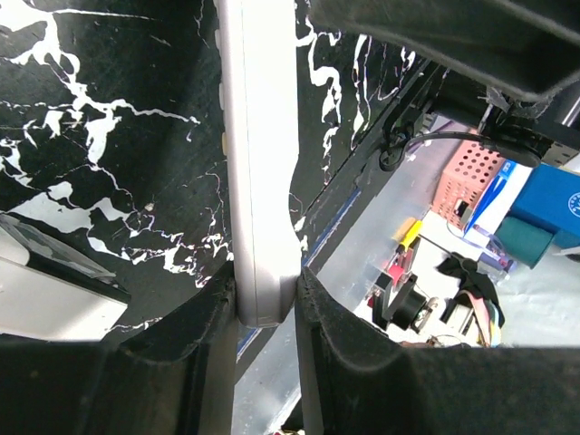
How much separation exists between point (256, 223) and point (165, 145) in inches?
2.84

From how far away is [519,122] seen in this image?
353 mm

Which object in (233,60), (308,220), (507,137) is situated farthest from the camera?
(507,137)

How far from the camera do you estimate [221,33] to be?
105 mm

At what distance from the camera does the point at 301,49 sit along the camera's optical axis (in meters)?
0.206

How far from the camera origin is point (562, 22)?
0.112 meters

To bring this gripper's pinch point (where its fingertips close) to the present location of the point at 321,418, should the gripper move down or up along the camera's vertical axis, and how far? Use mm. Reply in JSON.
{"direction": "down", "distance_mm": 17}

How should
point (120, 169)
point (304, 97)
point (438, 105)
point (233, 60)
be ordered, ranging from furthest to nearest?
point (438, 105) → point (304, 97) → point (120, 169) → point (233, 60)

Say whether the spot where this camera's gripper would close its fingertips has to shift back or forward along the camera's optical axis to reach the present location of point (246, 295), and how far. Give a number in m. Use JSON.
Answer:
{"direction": "back", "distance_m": 0.032}

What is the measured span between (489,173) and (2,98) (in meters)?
0.753

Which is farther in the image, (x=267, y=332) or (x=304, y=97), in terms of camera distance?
(x=267, y=332)

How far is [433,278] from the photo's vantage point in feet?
7.724

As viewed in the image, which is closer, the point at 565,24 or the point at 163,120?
the point at 565,24

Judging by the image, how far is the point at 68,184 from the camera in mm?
134

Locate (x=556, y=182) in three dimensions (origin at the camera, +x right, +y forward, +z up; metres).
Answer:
(1.636, 2.456, 0.213)

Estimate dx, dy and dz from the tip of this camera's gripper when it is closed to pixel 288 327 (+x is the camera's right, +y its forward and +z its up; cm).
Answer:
(0.7, 30.5, -10.9)

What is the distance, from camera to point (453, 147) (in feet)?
2.419

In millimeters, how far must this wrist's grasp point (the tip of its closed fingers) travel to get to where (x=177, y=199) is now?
64

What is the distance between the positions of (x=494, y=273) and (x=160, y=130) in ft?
8.661

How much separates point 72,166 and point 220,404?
95mm

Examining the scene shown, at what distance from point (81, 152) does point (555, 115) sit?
368 millimetres

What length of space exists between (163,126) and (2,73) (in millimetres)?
61

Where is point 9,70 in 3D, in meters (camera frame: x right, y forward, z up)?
(-0.076, 0.103, 0.040)

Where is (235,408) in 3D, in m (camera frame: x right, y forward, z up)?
(-0.063, 0.442, -0.218)

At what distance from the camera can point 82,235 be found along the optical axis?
0.491ft

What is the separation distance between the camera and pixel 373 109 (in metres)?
0.328

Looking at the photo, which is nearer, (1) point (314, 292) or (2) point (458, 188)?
(1) point (314, 292)
